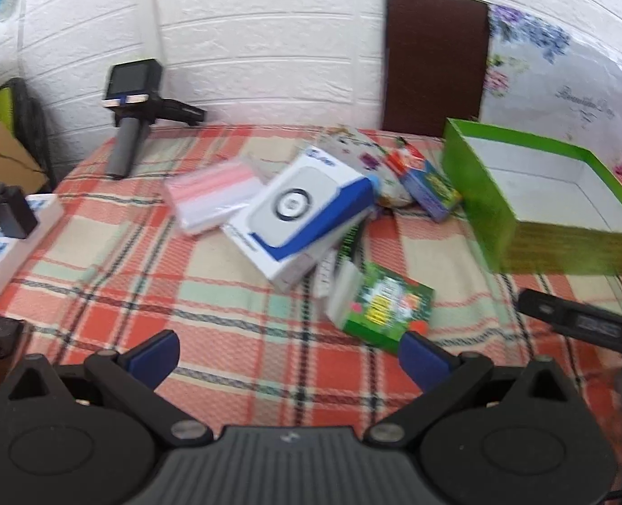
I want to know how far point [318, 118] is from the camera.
Roughly 545 mm.
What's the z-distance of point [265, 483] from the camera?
Roughly 46 mm.
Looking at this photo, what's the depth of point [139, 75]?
Roughly 391 mm.
